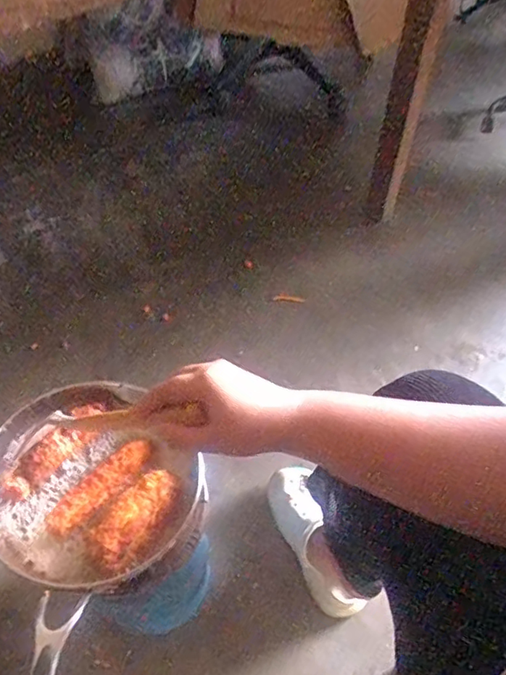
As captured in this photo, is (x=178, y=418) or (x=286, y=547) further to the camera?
(x=286, y=547)

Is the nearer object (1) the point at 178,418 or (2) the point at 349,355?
(1) the point at 178,418

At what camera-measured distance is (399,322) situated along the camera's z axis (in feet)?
4.028

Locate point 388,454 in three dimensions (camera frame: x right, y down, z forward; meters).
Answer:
(0.102, 0.091, 0.408)

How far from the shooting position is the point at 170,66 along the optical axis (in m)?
1.649

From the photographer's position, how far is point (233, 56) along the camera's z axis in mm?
1580

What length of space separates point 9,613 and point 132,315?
650 millimetres

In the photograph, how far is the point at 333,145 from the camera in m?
1.628

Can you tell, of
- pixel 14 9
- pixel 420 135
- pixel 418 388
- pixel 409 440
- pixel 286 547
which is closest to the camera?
pixel 409 440

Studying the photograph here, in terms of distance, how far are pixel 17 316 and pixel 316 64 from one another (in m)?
0.967

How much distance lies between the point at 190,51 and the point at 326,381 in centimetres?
99.0

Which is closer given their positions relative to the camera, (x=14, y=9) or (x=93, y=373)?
(x=14, y=9)

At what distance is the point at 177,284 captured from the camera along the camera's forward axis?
3.944 feet

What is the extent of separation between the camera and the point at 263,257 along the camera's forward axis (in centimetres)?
123.5

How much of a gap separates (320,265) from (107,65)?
2.735ft

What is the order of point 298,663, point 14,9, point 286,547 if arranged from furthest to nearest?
point 286,547, point 298,663, point 14,9

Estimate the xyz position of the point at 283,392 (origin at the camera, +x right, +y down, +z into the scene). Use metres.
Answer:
(0.024, 0.047, 0.436)

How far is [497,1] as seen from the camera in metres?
1.615

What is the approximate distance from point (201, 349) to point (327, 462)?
31.86 inches

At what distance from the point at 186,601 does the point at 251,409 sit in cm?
55.6

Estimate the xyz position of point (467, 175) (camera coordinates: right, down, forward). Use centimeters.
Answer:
(53.9, -38.9, 148.6)

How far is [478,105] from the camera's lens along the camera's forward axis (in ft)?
5.559

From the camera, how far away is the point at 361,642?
818 mm
